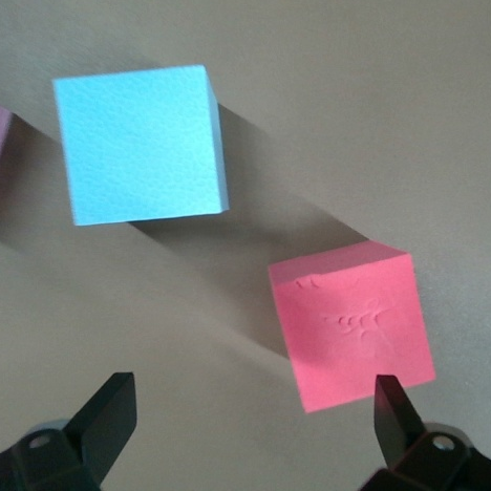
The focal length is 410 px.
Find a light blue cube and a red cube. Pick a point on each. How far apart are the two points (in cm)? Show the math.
Light blue cube: pixel (142, 145), depth ≈ 16.4 cm
Red cube: pixel (353, 325), depth ≈ 17.7 cm
Offset across the image ≈ 11.5 cm
Depth offset = 17.7 − 16.4 = 1.3 cm
Total distance = √(offset across the image² + depth offset²) = √(11.5² + 1.3²) = 11.6 cm
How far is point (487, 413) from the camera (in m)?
0.25
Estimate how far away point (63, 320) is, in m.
0.23
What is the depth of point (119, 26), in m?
0.22
